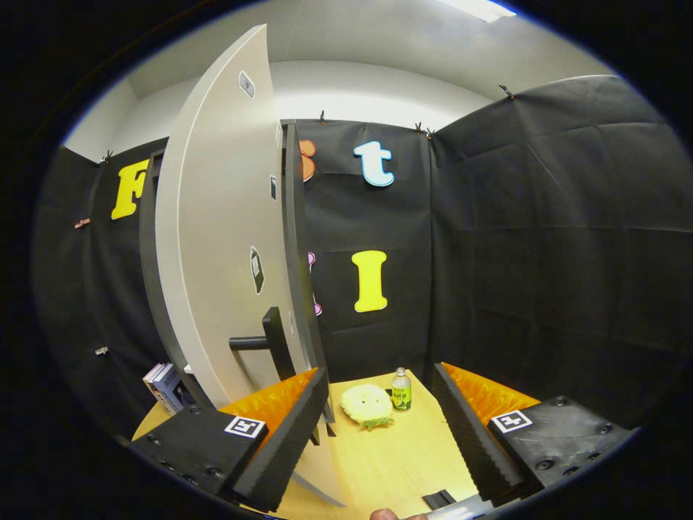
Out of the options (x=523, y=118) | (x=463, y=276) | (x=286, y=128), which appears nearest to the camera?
(x=286, y=128)

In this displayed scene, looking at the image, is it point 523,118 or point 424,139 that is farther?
point 424,139

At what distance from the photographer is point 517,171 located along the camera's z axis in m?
0.624

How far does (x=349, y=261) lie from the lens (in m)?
1.021

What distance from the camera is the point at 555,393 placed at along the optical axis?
434mm

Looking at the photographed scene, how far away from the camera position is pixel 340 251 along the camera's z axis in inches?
39.76

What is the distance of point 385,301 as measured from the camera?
1066 millimetres

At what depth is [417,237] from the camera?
3.565ft

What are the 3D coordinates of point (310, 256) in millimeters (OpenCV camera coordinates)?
(-151, -20, 984)

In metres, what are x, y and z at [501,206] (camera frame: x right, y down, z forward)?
(0.568, -0.240, 0.726)

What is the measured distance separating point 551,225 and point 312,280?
0.935 metres

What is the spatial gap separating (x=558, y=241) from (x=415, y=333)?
837 mm

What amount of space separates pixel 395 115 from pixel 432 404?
1.538 m

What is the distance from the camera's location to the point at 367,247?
1.035 metres

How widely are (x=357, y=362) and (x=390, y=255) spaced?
0.613m

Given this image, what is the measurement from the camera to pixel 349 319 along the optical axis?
103.2 centimetres

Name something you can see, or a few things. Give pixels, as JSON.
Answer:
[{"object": "blocky mount", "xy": [562, 433]}, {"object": "square black-and-white marker", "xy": [245, 426]}, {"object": "shoe cabinet door", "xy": [227, 238]}]

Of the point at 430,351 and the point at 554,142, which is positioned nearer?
the point at 554,142
